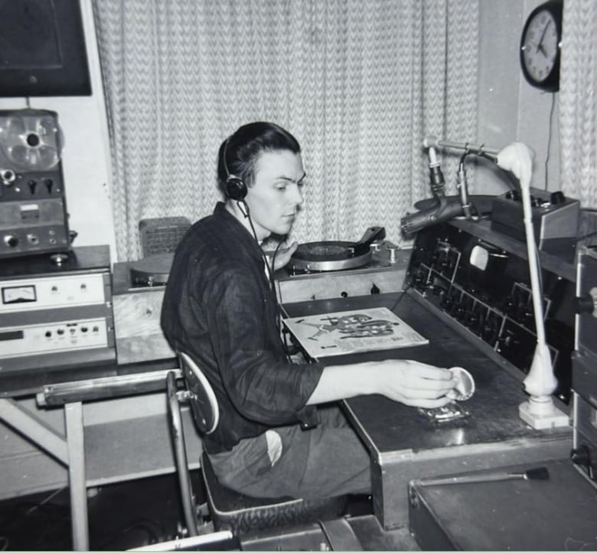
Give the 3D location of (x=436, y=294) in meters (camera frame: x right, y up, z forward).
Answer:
(0.42, -0.06, 1.88)

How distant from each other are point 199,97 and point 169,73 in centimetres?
14

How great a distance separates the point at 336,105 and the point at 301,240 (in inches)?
22.6

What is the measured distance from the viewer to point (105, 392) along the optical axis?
66.7 inches

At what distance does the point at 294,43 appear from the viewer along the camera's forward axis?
237cm

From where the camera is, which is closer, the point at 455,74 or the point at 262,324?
the point at 262,324

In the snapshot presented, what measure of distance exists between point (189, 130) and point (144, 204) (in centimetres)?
34

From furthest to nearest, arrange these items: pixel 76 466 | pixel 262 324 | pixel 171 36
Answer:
pixel 171 36, pixel 76 466, pixel 262 324

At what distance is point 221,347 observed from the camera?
1253 millimetres

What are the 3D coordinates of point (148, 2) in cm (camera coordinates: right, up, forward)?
(-54, 99, 222)

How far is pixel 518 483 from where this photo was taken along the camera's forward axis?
3.58 ft

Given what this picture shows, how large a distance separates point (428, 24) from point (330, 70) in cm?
44

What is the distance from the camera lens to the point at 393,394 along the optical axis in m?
1.27

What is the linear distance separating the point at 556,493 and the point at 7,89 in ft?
7.02

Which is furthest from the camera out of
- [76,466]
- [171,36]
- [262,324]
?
[171,36]

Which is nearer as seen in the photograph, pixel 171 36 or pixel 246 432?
pixel 246 432

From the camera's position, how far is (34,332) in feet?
6.35

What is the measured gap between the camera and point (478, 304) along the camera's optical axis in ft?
5.32

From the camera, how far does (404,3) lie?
242 centimetres

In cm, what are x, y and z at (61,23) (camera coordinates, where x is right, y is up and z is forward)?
(-84, 90, 218)

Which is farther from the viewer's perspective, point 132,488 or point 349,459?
point 132,488

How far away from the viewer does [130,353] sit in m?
1.99

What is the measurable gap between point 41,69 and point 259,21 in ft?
2.68
